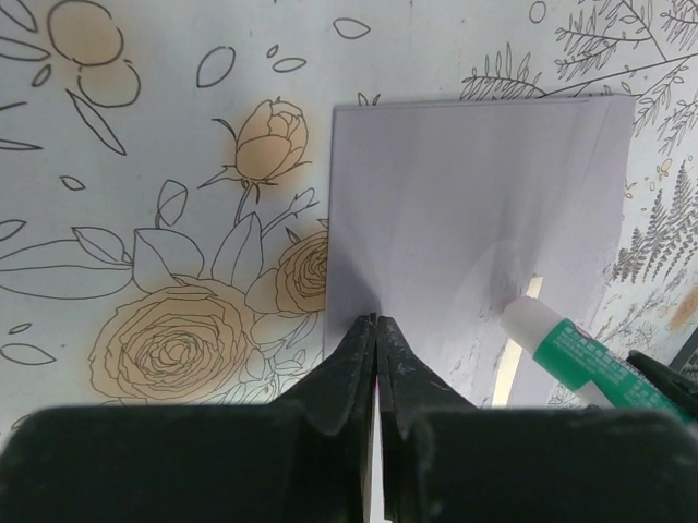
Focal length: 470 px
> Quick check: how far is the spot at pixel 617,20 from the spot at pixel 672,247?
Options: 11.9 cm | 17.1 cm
17.1 cm
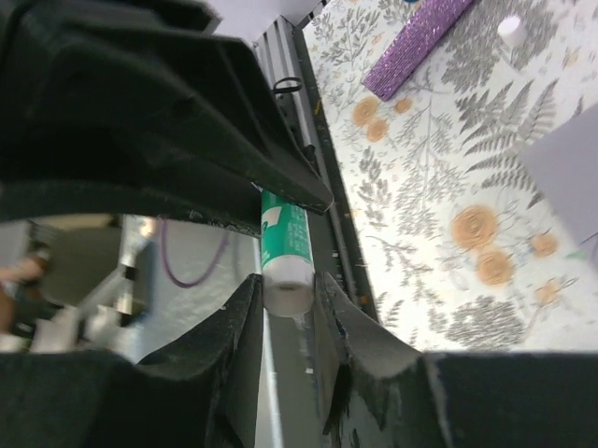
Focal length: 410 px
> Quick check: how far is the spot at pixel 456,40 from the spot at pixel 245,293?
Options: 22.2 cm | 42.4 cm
42.4 cm
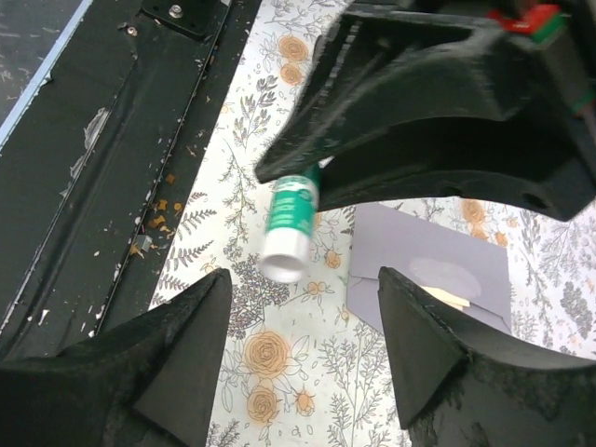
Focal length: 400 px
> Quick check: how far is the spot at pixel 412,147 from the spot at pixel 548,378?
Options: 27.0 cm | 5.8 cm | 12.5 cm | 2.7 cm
12.5 cm
